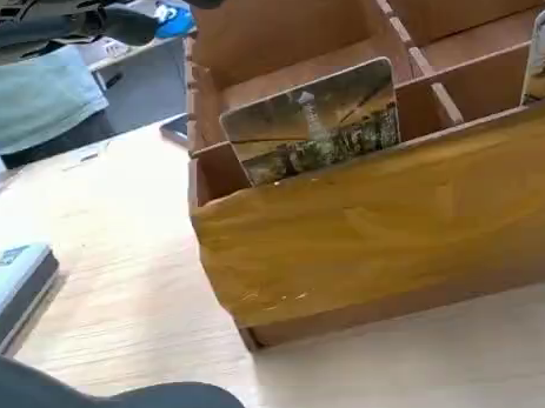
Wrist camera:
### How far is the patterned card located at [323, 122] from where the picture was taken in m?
0.161 metres

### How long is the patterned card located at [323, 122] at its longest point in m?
0.052 metres

